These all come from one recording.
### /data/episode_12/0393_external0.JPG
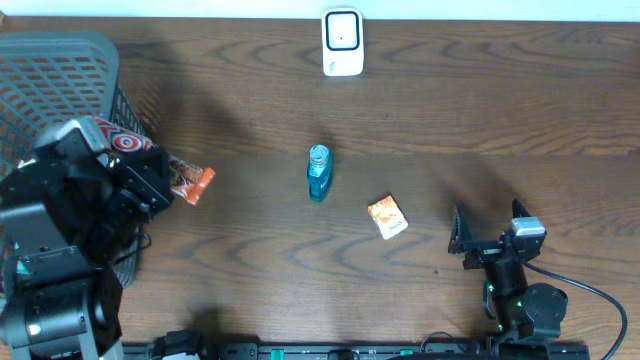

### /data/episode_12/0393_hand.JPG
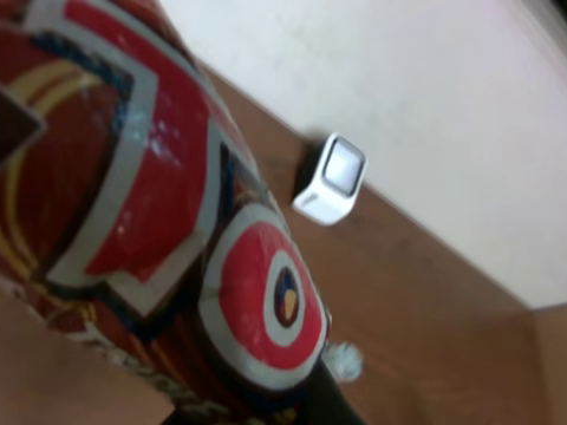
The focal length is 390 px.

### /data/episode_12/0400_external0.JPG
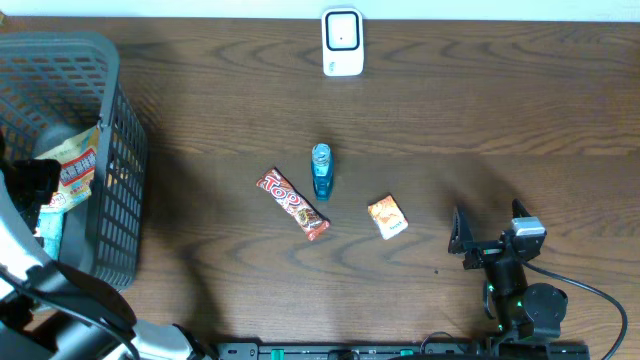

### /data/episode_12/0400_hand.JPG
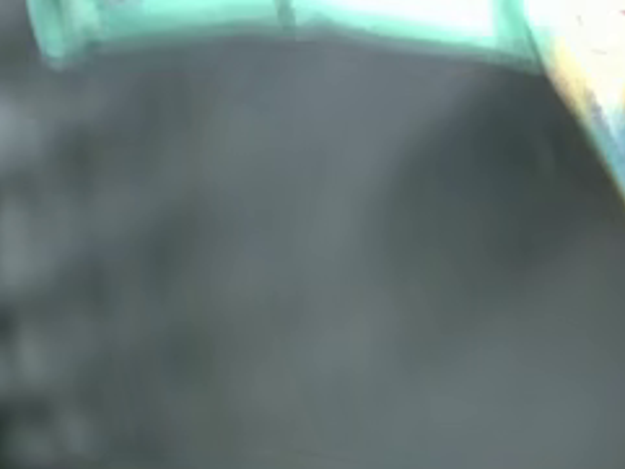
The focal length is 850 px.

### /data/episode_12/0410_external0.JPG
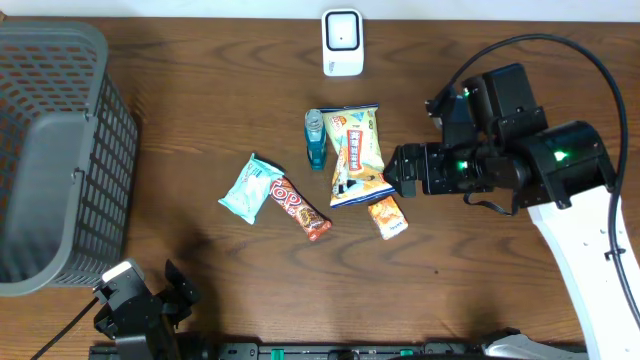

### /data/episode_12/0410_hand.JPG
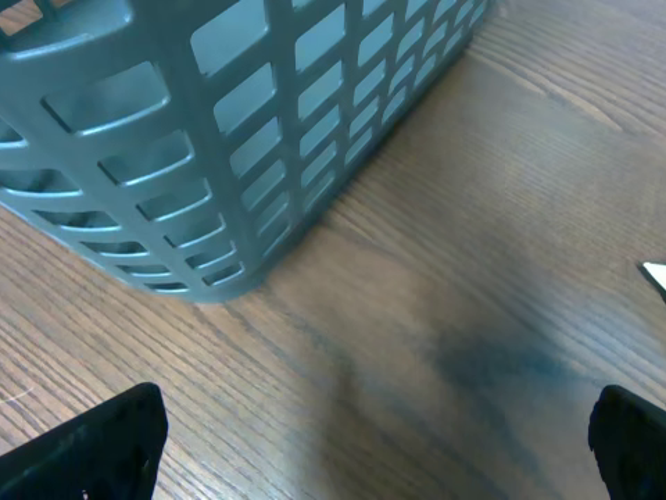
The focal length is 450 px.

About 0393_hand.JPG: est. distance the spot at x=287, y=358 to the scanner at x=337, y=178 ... 55.9 centimeters
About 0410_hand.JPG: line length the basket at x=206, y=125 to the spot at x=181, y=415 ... 16.3 centimeters
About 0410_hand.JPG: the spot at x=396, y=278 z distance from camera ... 26.1 centimeters
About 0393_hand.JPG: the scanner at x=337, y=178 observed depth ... 61.1 centimeters
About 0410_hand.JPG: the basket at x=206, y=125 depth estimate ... 12.9 centimeters
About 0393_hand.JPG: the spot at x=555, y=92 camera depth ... 56.7 centimeters
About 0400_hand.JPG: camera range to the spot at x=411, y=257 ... 23.5 centimeters
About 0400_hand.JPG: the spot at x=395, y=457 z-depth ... 25.1 centimeters
